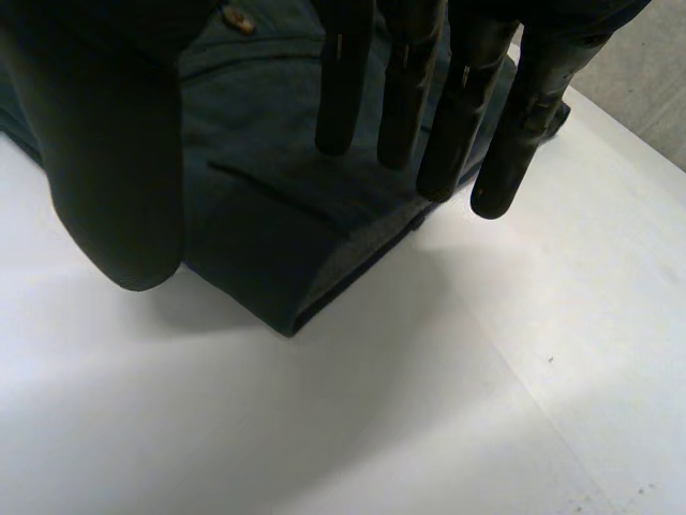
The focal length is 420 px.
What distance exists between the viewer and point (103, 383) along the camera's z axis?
0.106m

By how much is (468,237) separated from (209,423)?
14.9 centimetres

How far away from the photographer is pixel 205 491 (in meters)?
0.098

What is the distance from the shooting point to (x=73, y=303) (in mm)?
117

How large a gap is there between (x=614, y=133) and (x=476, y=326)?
1.604 ft

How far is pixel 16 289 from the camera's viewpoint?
0.115 metres

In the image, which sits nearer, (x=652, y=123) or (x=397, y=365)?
(x=397, y=365)

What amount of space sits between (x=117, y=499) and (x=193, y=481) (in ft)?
0.053

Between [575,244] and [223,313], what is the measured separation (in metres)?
0.211

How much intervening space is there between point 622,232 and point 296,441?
27.8cm

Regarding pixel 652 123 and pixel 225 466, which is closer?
pixel 225 466

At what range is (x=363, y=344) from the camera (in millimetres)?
142

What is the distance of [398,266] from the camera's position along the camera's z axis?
175 mm

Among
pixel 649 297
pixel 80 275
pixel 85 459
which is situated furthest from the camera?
pixel 649 297

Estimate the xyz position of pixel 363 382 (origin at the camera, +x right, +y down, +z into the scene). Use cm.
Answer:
(0.8, 4.0, 13.2)

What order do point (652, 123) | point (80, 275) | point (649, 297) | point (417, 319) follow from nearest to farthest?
1. point (80, 275)
2. point (417, 319)
3. point (649, 297)
4. point (652, 123)

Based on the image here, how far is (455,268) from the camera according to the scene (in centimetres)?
18.8

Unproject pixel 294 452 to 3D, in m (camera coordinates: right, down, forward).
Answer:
(-0.012, 0.052, 0.111)

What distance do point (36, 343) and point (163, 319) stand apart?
3.1 centimetres

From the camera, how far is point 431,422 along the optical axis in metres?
0.132

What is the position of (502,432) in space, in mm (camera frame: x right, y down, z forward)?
(54, 59, 138)

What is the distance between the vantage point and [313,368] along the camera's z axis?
0.129m

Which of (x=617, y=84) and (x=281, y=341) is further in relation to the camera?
(x=617, y=84)
